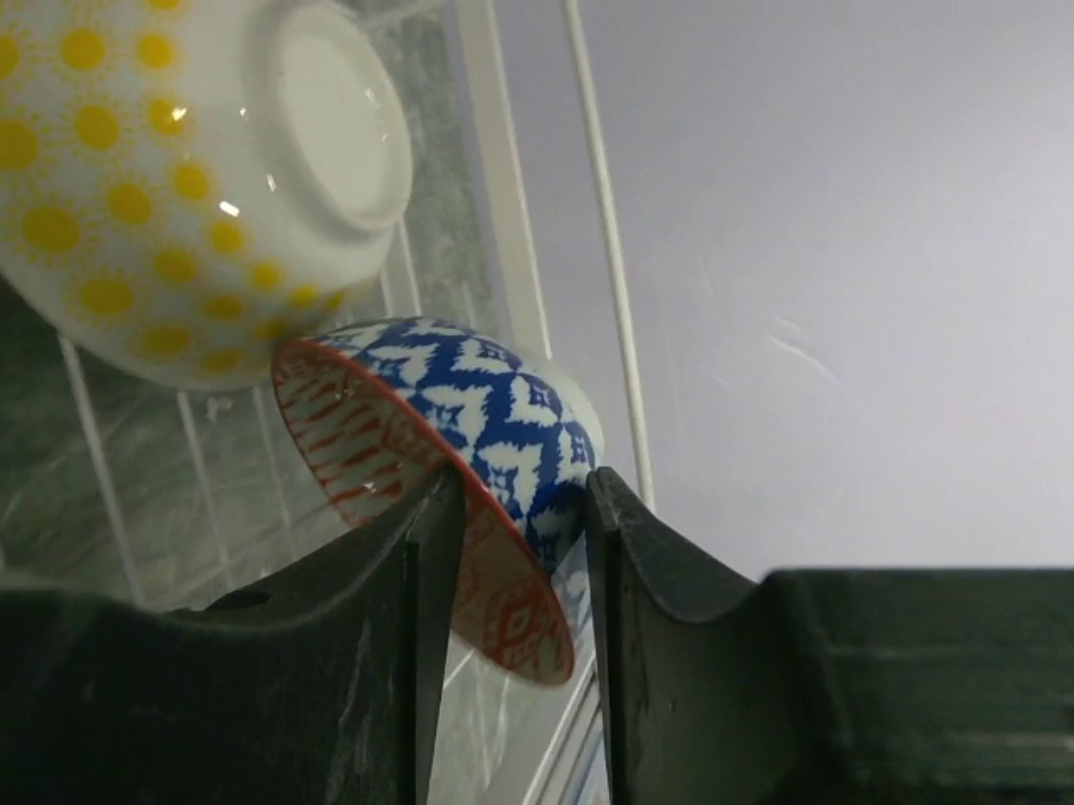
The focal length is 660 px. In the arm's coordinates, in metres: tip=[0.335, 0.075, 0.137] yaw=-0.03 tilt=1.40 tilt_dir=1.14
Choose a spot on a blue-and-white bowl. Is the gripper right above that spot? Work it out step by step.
Blue-and-white bowl: at (479, 436)
Spot straight below the gripper: (536, 472)
Error right in the picture ≈ -0.016 m
Error up in the picture ≈ 0.006 m
Picture right, in the arm's axes = (cos(yaw), sin(yaw)) = (cos(-0.03), sin(-0.03)) = (1.000, -0.030)
Picture up, in the arm's axes = (-sin(yaw), cos(yaw)) = (0.030, 1.000)
Move = error right · picture right + error up · picture up = -0.016 · (1.000, -0.030) + 0.006 · (0.030, 1.000) = (-0.016, 0.006) m
Goal = tip + move = (0.335, 0.075) + (-0.016, 0.006) = (0.319, 0.081) m
Length of the move = √((-0.016)² + 0.006²) = 0.017 m
Lined up (within 0.02 m)? 0.017 < 0.02, so yes
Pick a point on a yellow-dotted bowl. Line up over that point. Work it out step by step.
Yellow-dotted bowl: at (170, 168)
Spot straight below the gripper: (536, 472)
Error right in the picture ≈ -0.061 m
Error up in the picture ≈ 0.055 m
Picture right, in the arm's axes = (cos(yaw), sin(yaw)) = (cos(-0.03), sin(-0.03)) = (1.000, -0.030)
Picture up, in the arm's axes = (-sin(yaw), cos(yaw)) = (0.030, 1.000)
Move = error right · picture right + error up · picture up = -0.061 · (1.000, -0.030) + 0.055 · (0.030, 1.000) = (-0.059, 0.057) m
Goal = tip + move = (0.335, 0.075) + (-0.059, 0.057) = (0.276, 0.132) m
Length of the move = √((-0.059)² + 0.057²) = 0.082 m
Lined up before moving (within 0.02 m)? 0.082 ≥ 0.02, so no
